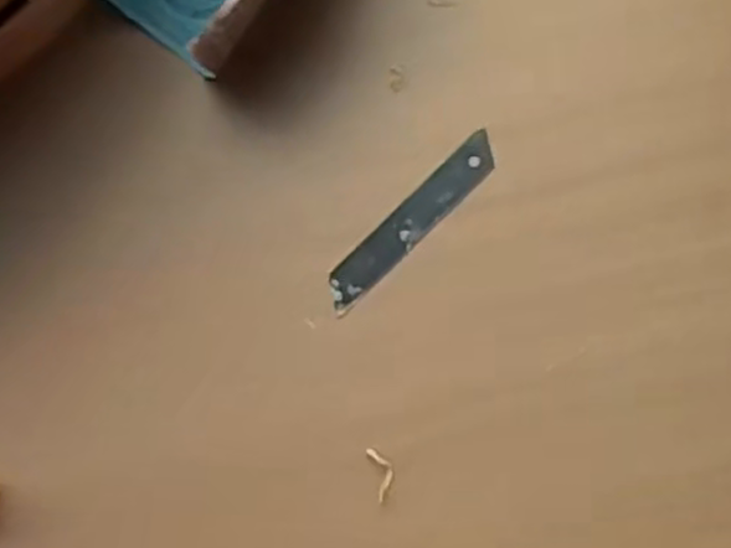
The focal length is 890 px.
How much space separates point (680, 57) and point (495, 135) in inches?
3.60

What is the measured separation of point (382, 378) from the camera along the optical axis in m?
0.407

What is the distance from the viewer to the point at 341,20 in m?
0.415

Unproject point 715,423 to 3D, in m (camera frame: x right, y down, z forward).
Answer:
(0.166, 0.071, 0.401)

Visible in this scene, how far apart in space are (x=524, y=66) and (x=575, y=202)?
0.066m

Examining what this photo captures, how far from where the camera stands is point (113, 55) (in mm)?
412

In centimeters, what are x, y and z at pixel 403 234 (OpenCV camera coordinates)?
(1.9, -1.7, 40.8)

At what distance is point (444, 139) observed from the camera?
0.408 m

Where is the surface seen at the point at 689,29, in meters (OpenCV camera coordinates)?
(0.148, -0.111, 0.399)

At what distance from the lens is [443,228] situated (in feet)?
1.341

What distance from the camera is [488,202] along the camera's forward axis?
1.335ft

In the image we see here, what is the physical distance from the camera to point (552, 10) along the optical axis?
0.406 m

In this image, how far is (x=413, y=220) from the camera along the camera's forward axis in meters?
0.408

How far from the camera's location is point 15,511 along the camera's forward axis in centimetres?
42.2
